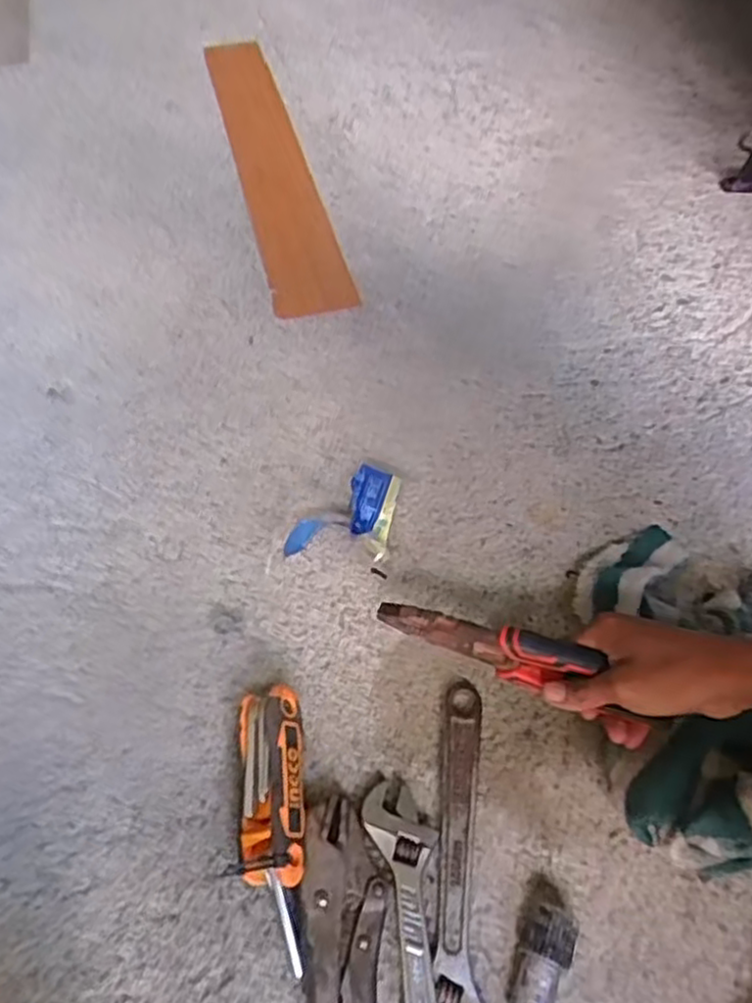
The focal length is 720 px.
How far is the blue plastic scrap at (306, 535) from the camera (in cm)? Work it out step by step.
Edges: (318, 518), (285, 557)
Actual size ≈ 4.1 cm
Size in the image = √((318 − 285)² + (557 − 518)²) = 51 px
Distance = focal length × actual size ÷ size in the image = 720 × 4.1 ÷ 51 = 57.9 cm
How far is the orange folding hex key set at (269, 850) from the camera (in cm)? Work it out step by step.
Edges: (291, 689), (291, 970)
Actual size ≈ 19.1 cm
Size in the image = 970 − 689 = 281 px
Distance = focal length × actual size ÷ size in the image = 720 × 19.1 ÷ 281 = 48.9 cm
